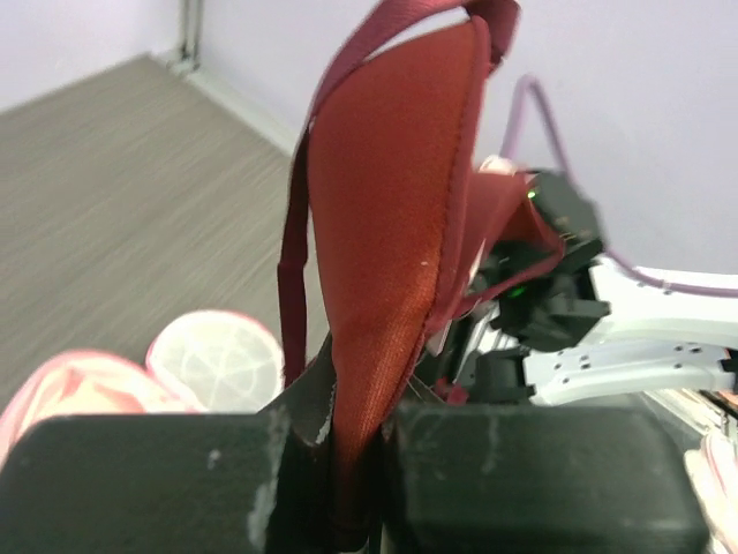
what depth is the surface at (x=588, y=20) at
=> Approximately 54.3 cm.
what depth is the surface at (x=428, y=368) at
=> Approximately 28.7 cm.
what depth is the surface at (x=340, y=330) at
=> Approximately 8.8 cm.
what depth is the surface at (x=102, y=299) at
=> Approximately 54.6 cm.
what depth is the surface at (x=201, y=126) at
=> Approximately 74.8 cm.
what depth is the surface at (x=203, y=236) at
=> Approximately 64.3 cm.
